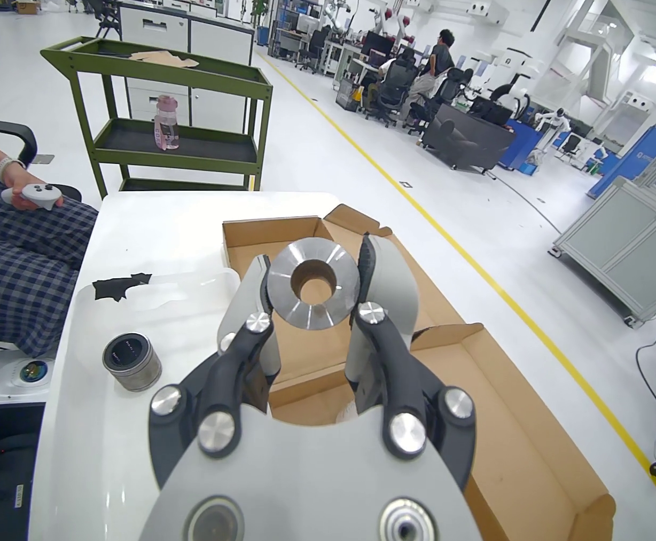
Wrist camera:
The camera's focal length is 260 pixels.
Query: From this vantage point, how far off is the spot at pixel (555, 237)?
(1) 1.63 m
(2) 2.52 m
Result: (2) 2.52 m
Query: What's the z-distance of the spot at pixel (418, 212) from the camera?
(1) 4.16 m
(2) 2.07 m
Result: (2) 2.07 m
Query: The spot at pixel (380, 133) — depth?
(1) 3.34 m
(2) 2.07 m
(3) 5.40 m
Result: (1) 3.34 m
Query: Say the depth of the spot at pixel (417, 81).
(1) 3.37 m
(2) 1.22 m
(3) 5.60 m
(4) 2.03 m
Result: (1) 3.37 m
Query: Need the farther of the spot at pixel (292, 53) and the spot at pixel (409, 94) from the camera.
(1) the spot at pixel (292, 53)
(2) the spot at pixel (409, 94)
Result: (1) the spot at pixel (292, 53)
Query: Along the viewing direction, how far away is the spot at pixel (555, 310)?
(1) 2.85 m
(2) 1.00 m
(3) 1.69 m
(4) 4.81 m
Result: (3) 1.69 m
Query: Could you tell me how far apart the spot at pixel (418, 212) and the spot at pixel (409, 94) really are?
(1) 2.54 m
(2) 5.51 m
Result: (1) 2.54 m
